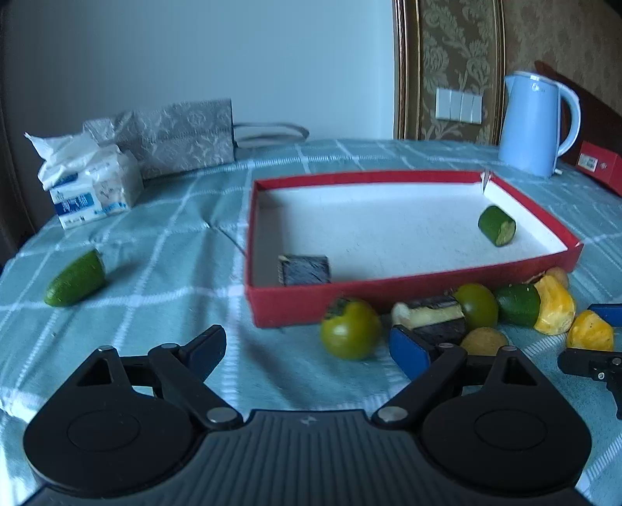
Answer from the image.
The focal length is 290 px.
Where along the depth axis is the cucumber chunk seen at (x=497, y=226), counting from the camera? That's 9.4 inches.
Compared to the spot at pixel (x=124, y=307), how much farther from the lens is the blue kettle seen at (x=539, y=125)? The blue kettle seen at (x=539, y=125) sits 9.3 inches further back.
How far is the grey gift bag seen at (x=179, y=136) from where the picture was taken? Its depth is about 17.4 inches.
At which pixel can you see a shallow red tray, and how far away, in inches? (x=412, y=296), 6.9 inches
